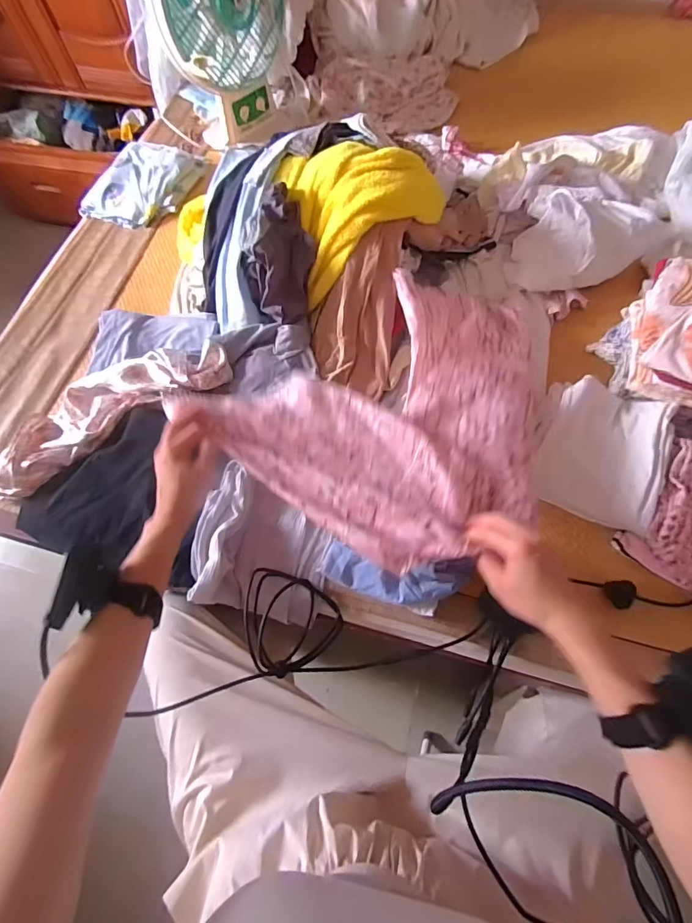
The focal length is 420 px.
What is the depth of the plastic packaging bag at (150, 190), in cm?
94.6
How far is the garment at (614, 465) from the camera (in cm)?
62.8
